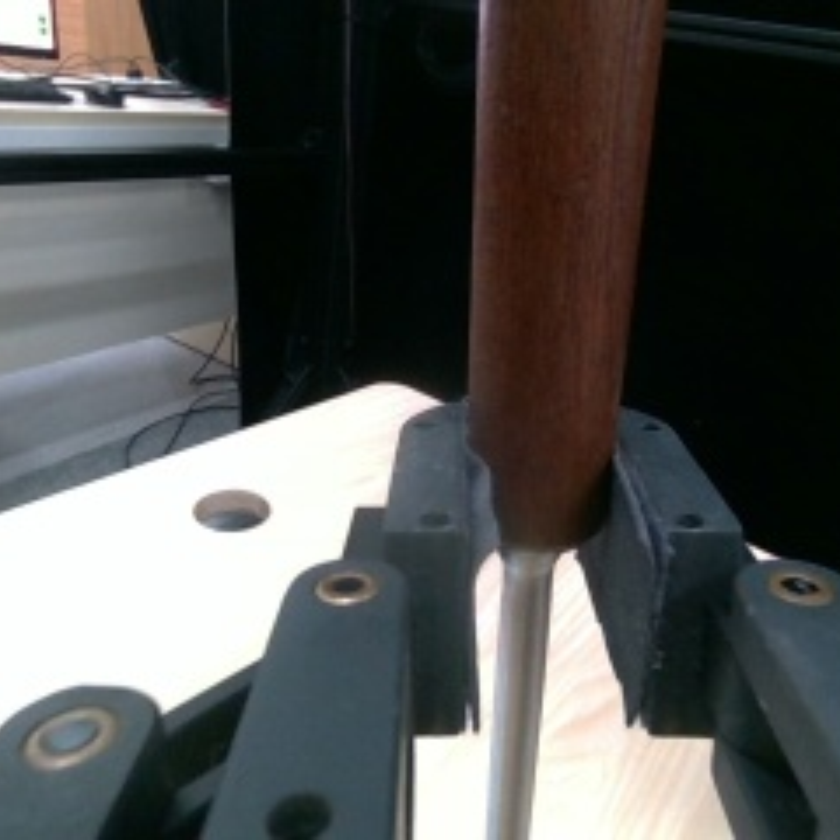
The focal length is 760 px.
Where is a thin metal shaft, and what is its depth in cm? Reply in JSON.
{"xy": [526, 565], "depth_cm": 9.9}
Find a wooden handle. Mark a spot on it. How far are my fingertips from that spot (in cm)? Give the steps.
Where the fingertips would meet: at (523, 471), depth ≈ 11.4 cm
Wooden handle: at (568, 50), depth ≈ 7.4 cm
Forward = object depth - fingertip depth = 7.4 - 11.4 = -4.0 cm
Right of the fingertips ≈ 0.1 cm
Down from the fingertips ≈ -4.4 cm
Straight-line distance = sqrt(forward^2 + right^2 + down^2) = sqrt((-4.0)^2 + 0.1^2 + (-4.4)^2) = 5.9 cm
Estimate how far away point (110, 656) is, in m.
0.38
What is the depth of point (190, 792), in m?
0.06
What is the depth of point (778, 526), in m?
1.20
